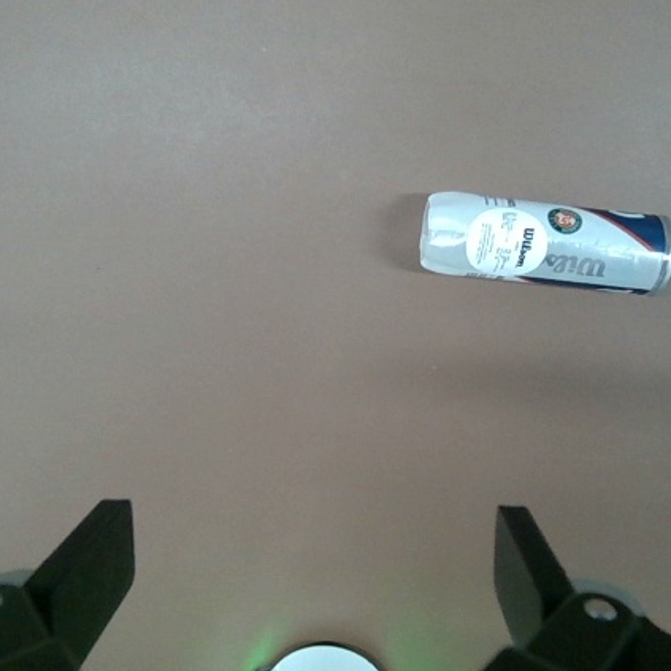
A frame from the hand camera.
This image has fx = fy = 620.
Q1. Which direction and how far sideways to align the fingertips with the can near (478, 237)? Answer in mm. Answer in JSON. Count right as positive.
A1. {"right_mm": 116}

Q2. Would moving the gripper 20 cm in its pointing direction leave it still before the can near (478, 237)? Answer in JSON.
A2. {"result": true}

